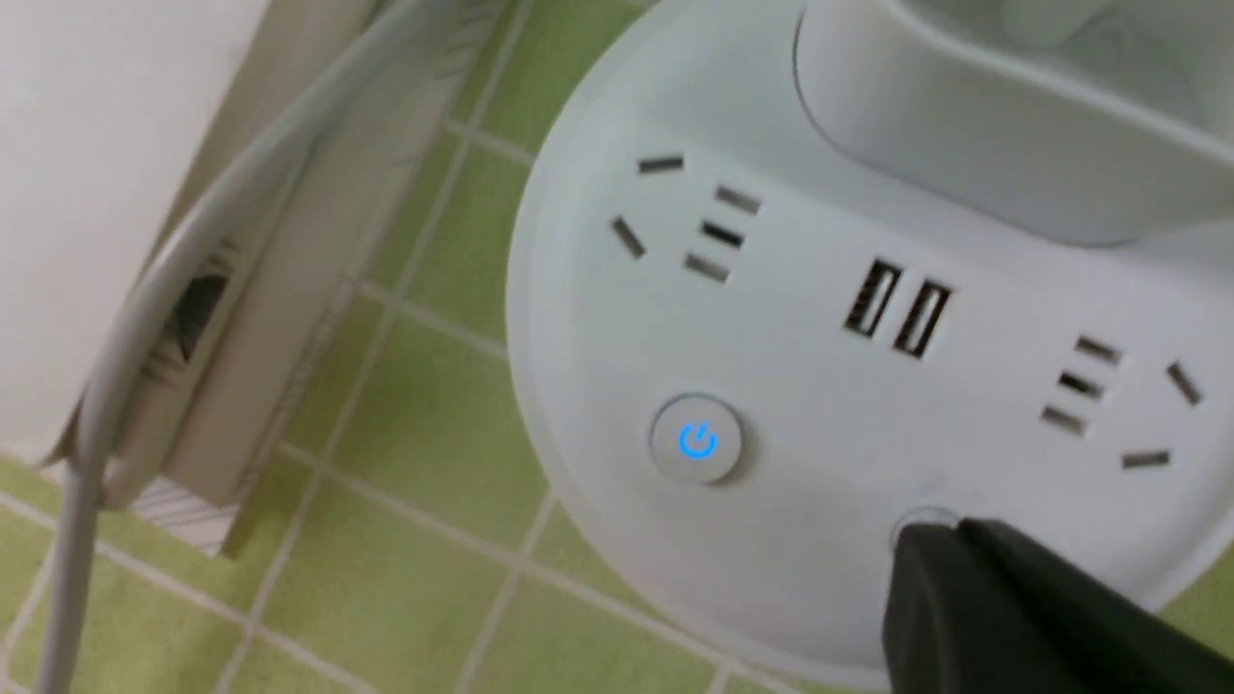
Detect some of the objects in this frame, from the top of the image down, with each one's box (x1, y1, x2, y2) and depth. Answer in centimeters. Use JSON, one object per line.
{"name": "white cable", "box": [34, 0, 456, 694], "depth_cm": 14.7}
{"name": "round white power strip", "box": [507, 0, 1234, 688], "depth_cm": 14.7}

